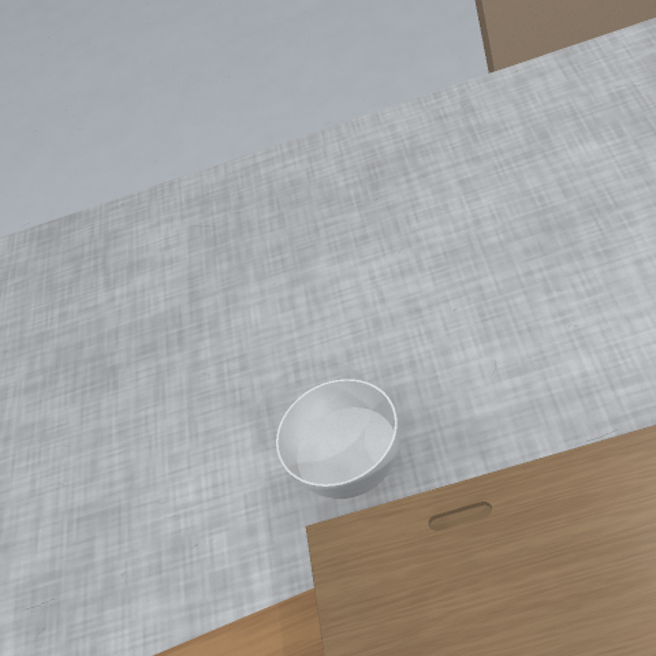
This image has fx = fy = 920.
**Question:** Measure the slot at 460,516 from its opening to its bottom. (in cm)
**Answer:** Approx. 0.3 cm

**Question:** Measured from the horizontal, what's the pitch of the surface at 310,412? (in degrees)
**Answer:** Approx. 76°

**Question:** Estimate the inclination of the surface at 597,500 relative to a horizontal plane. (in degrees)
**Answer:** Approx. 0°

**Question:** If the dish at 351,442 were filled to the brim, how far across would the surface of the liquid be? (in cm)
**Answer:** Approx. 5.9 cm

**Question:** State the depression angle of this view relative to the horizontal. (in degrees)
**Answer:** Approx. 47°

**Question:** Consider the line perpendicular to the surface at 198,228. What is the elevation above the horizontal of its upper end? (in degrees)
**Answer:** Approx. 90°

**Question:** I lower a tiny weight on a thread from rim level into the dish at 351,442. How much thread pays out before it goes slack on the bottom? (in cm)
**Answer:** Approx. 1.9 cm

